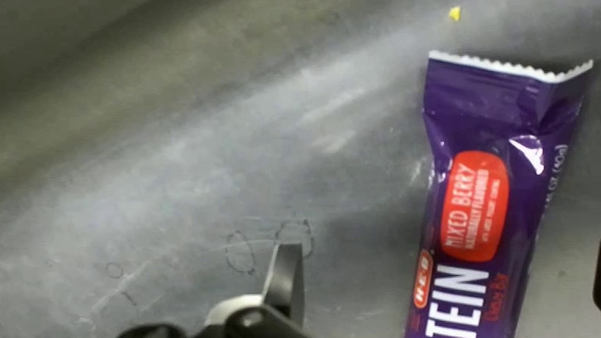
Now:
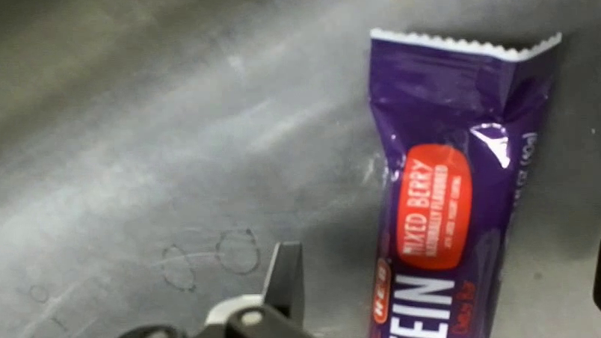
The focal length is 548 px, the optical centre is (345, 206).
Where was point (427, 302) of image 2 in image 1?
[464, 290]
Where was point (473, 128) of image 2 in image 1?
[512, 139]
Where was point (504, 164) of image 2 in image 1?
[538, 171]
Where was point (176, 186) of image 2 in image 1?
[246, 179]
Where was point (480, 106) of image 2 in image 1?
[519, 120]
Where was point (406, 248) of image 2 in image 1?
[448, 241]
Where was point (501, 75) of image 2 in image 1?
[539, 94]
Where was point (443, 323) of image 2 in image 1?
[477, 310]
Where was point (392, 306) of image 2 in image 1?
[432, 293]
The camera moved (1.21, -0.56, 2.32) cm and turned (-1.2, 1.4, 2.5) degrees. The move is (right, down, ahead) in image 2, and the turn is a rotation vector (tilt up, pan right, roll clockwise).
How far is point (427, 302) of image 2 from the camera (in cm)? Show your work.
Same point in image 1: (464, 290)
Lens distortion: small
Corrected for the turn = (464, 290) rotated by (1.2, -1.4, -2.5) degrees = (453, 273)
Parallax in y = 273 − 302 = -29 px
Pixels from centre = 273 − 206 = 67 px
Depth = (focal length × move down − pixels from centre × move ahead) / parallax = (548 × (-0.56) − 67 × 2.32) / (-29) = (-306.88 − 155.44) / (-29) = -462.32 / (-29) = 15.9 cm
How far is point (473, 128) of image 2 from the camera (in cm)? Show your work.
Same point in image 1: (512, 139)
Lens distortion: small
Corrected for the turn = (512, 139) rotated by (1.2, -1.4, -2.5) degrees = (495, 121)
Parallax in x = 495 − 473 = 22 px
Pixels from centre = 495 − 345 = 150 px
Depth = (focal length × move right − pixels from centre × move ahead) / parallax = (548 × 1.21 − 150 × 2.32) / 22 = (663.08 − 348) / 22 = 315.08 / 22 = 14.3 cm
